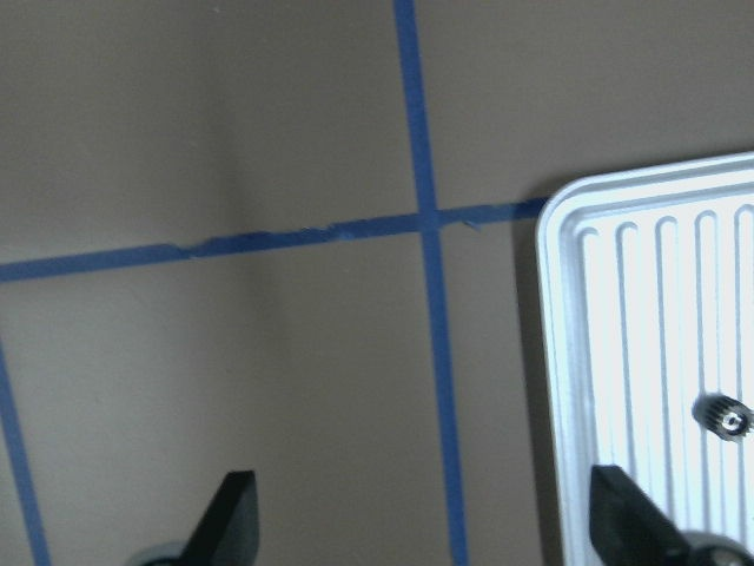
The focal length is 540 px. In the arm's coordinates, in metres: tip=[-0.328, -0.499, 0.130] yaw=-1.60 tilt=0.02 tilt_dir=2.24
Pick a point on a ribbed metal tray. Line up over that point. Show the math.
Ribbed metal tray: pixel (645, 250)
Going straight down, the gripper lands at: (407, 365)
Offset right in the image ≈ 0.122 m
Offset up in the image ≈ 0.060 m
Image right, in the arm's axes = (cos(yaw), sin(yaw)) = (cos(-1.60), sin(-1.60)) = (-0.029, -1.000)
Image up, in the arm's axes = (-sin(yaw), cos(yaw)) = (1.000, -0.029)
Move = offset right × image right + offset up × image up = 0.122 × (-0.029, -1.000) + 0.060 × (1.000, -0.029) = (0.056, -0.124) m
New position = tip + move = (-0.328, -0.499) + (0.056, -0.124) = (-0.272, -0.623) m
Distance to move = √(0.056² + (-0.124)²) = 0.136 m
Lined up before the move (within 0.02 m)? 0.136 ≥ 0.02, so no
